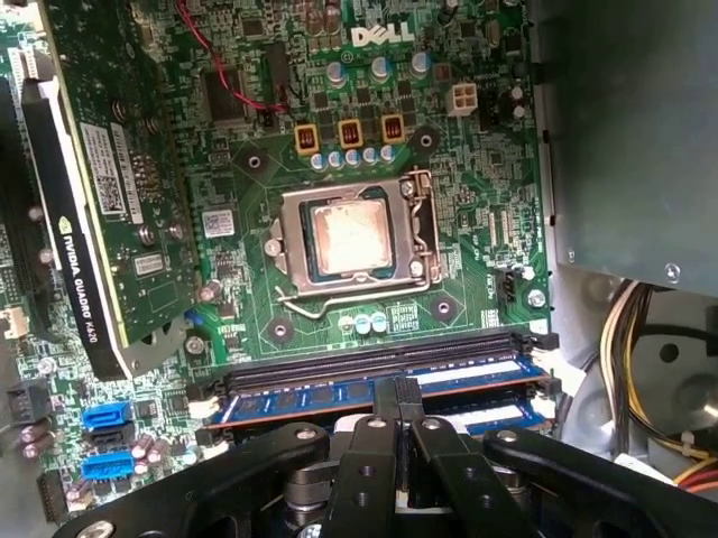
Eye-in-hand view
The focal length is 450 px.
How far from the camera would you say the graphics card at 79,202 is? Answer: Depth: 0.122 metres.
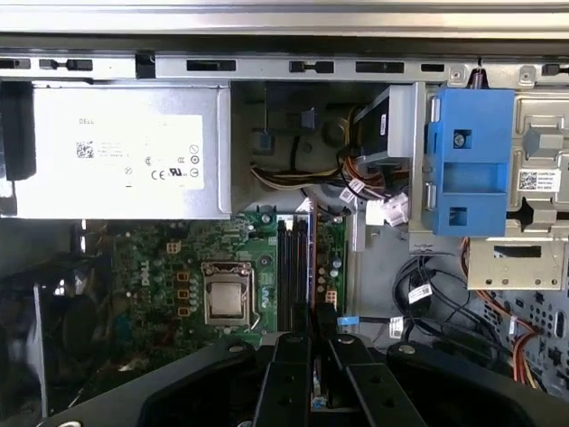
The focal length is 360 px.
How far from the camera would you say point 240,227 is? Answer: Depth: 0.357 metres.
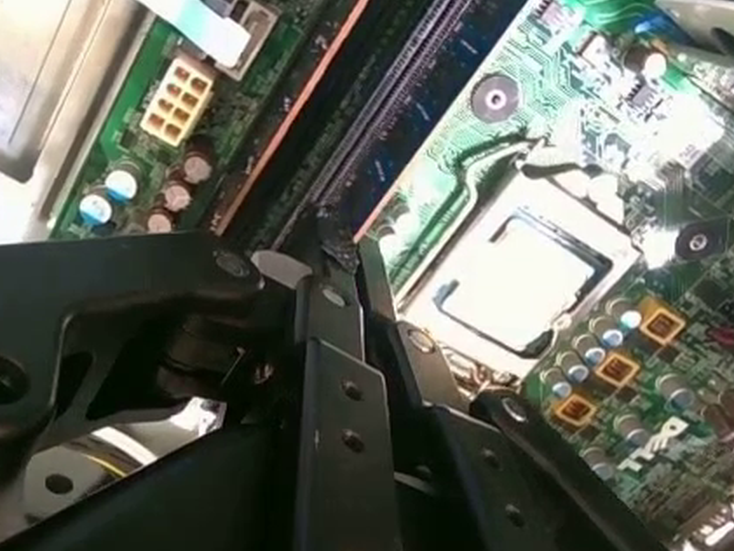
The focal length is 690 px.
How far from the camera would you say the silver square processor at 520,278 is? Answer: Depth: 0.197 metres.
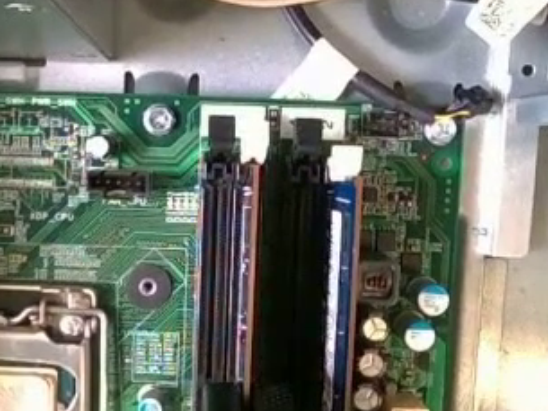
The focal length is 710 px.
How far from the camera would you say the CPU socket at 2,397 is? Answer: Depth: 0.177 metres.
